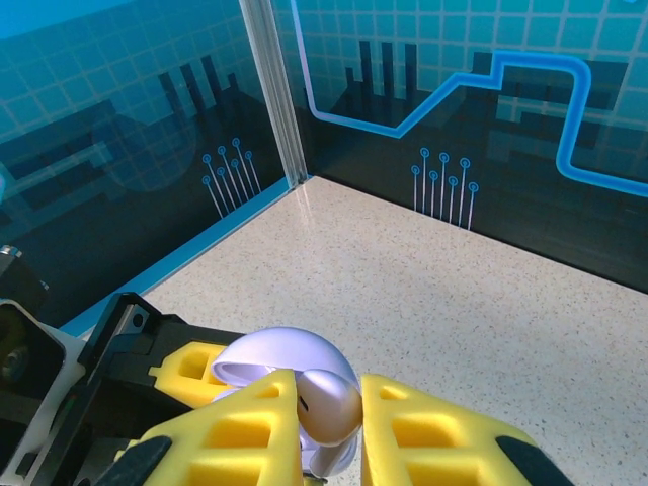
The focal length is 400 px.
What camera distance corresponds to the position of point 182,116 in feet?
2.352

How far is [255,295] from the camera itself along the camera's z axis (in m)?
0.658

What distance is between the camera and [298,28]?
715mm

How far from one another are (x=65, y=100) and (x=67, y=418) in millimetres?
598

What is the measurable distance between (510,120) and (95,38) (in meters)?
0.611

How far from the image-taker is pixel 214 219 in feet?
2.784

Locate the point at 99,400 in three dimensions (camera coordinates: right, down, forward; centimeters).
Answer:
(-8.2, 5.6, 14.3)

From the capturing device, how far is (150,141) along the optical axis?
0.691 meters

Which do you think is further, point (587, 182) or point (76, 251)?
point (76, 251)

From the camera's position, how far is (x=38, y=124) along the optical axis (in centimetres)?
56.8

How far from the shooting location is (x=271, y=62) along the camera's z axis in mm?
783

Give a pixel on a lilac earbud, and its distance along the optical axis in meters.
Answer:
[331,408], 0.093 meters

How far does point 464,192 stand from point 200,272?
484 mm

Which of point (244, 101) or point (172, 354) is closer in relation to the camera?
point (172, 354)

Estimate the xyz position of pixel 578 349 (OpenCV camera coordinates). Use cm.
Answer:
(31.9, 12.9, 49.4)

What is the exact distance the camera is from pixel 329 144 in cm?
83.4

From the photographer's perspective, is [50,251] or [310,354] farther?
[50,251]

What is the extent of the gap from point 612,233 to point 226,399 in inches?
24.03
